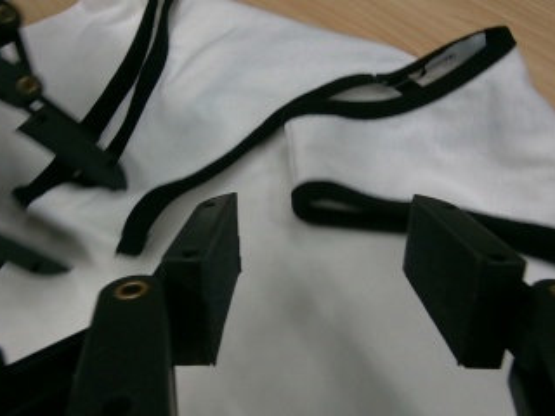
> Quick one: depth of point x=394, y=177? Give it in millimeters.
Maybe 173 mm.
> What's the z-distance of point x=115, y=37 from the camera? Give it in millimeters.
I'd estimate 216 mm.
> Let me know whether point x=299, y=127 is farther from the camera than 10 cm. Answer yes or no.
yes
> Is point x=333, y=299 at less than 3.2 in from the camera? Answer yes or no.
no
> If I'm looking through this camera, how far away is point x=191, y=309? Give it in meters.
The depth is 0.072 m.
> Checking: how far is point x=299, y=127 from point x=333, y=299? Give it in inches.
I'd say 3.2 in.
